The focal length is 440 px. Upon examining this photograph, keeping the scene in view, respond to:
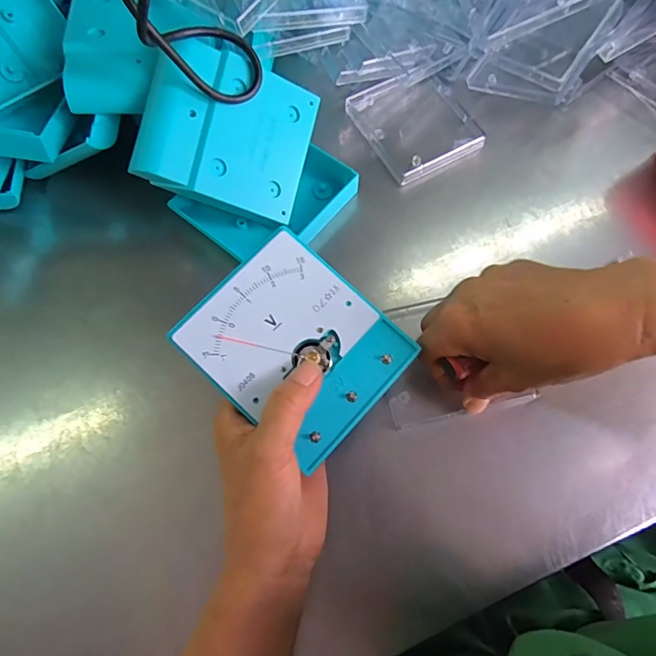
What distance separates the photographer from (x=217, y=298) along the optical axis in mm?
257

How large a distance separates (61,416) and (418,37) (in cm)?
42.7

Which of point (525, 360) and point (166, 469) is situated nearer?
point (525, 360)

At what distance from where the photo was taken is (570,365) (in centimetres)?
21.1

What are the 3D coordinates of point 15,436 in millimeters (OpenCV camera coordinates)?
(-215, 75, 302)

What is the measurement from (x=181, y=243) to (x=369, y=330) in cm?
20.2

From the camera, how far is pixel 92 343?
31.8 centimetres

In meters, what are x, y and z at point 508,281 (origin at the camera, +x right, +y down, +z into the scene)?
(0.099, -0.026, 0.241)

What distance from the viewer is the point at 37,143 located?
1.020ft

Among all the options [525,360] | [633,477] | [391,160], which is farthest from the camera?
[391,160]

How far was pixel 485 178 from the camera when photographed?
36.4 centimetres

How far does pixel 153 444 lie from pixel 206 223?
16.6cm

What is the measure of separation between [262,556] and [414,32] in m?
0.428

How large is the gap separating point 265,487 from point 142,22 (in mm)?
266

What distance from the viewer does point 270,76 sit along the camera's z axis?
314 mm

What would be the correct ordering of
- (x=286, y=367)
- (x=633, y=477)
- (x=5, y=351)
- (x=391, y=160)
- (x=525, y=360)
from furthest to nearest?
1. (x=391, y=160)
2. (x=5, y=351)
3. (x=633, y=477)
4. (x=286, y=367)
5. (x=525, y=360)

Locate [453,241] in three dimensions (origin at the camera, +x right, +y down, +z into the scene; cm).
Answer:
(9.8, -6.8, 34.7)

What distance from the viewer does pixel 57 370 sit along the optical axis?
1.025ft

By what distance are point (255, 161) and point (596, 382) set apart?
285 mm

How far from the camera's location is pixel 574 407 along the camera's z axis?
30.0 centimetres

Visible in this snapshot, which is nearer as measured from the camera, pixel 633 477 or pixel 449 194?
pixel 633 477

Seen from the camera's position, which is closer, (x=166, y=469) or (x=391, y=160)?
(x=166, y=469)

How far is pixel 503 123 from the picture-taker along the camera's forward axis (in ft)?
1.291
